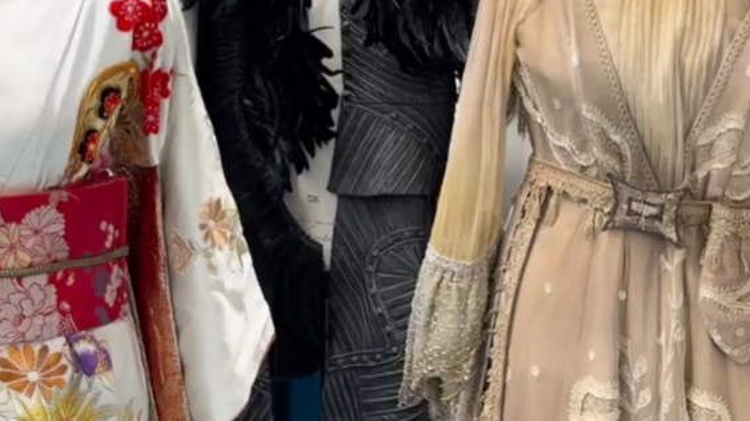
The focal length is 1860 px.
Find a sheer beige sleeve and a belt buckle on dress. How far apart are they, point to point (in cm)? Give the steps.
Sheer beige sleeve: at (470, 181), depth ≈ 211.7 cm
Belt buckle on dress: at (646, 211), depth ≈ 203.4 cm
Offset across the image ≈ 18.6 cm
Depth offset = 211.7 - 203.4 = 8.3 cm
Distance = √(offset across the image² + depth offset²) = √(18.6² + 8.3²) = 20.4 cm
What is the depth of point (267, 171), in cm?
243.2
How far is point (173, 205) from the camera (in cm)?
204.5
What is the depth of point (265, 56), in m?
2.43
